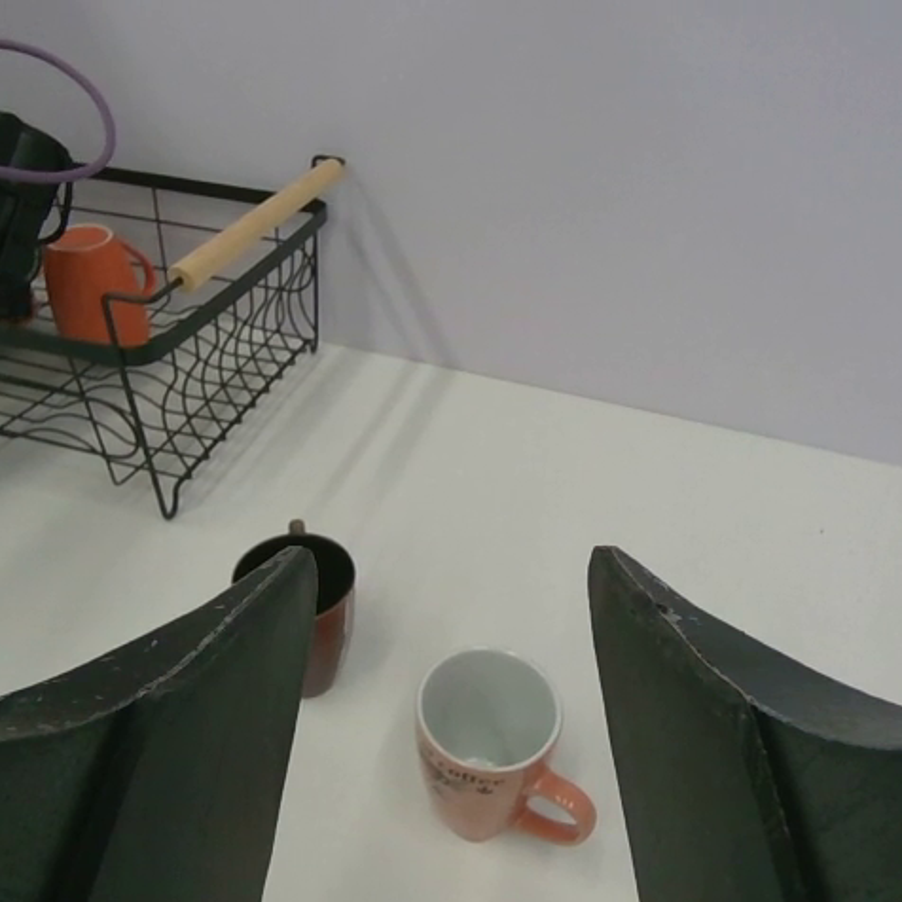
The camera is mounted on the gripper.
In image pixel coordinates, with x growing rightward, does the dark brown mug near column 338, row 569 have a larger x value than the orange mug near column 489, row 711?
No
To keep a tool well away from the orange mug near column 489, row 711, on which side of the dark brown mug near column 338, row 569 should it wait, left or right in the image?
Left
